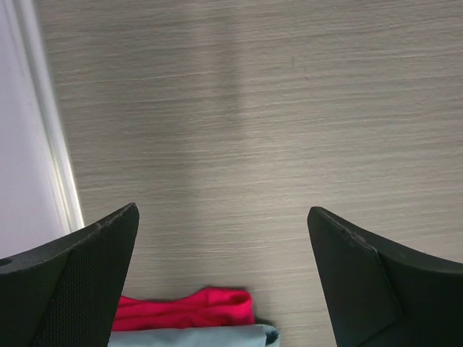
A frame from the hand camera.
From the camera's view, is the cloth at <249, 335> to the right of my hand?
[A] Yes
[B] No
[A]
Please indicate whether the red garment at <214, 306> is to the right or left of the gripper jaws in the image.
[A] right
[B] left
[B]
